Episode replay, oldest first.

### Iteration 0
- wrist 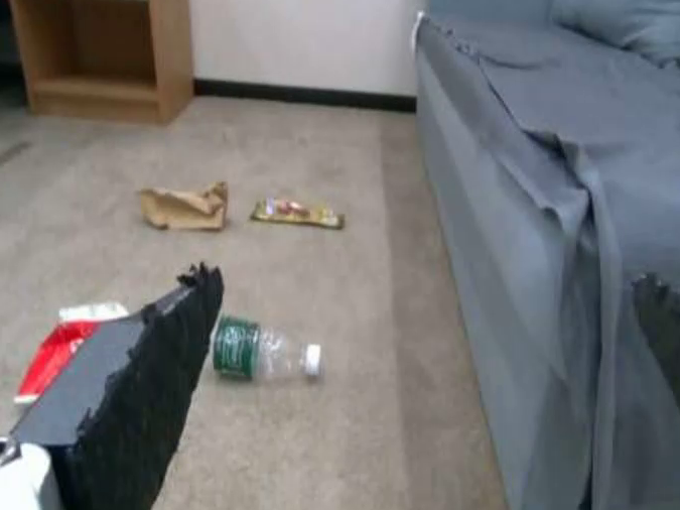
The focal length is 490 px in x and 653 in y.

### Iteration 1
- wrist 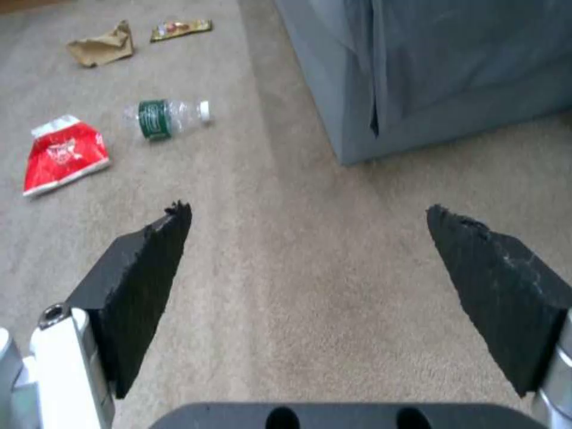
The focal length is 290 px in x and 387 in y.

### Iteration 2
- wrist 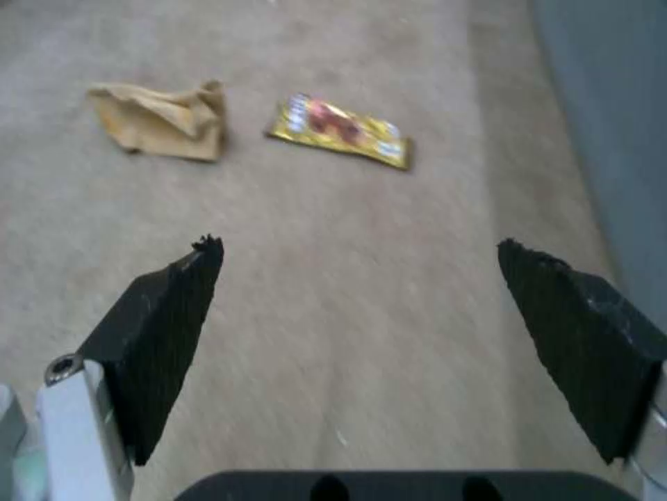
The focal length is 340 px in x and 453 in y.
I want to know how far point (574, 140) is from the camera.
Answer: about 47.7 cm
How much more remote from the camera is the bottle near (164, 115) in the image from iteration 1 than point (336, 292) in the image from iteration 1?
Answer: about 20.6 cm
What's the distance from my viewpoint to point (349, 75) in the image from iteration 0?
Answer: about 185.0 cm
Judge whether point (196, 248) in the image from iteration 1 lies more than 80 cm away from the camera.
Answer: no
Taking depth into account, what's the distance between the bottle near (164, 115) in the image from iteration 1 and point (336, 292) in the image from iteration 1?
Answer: about 46.7 cm
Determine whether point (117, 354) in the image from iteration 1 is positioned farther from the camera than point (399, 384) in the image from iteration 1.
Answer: no
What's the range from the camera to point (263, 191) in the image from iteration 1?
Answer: about 54.3 cm
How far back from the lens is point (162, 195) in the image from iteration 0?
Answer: about 106.7 cm
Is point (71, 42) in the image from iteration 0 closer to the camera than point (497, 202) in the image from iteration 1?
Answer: no
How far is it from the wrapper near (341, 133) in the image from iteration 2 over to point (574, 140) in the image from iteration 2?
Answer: about 33.0 cm
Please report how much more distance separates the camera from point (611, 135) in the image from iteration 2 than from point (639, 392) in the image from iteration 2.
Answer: about 31.2 cm
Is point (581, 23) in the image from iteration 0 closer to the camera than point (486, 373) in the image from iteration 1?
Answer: no
